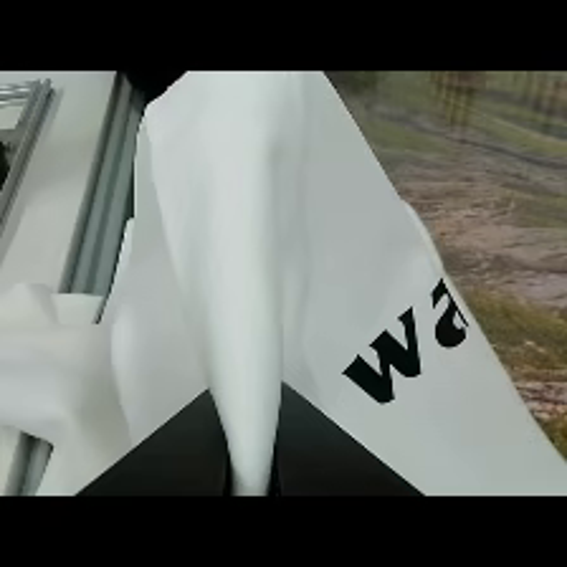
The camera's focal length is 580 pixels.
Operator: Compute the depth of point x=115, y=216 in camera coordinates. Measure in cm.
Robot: 59.7 centimeters
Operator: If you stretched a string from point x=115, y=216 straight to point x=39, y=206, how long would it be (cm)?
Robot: 9.2 centimeters
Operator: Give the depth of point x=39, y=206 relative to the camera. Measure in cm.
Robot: 62.2 centimeters
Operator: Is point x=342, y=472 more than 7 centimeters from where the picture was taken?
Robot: yes
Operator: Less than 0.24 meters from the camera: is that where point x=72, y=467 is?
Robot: no
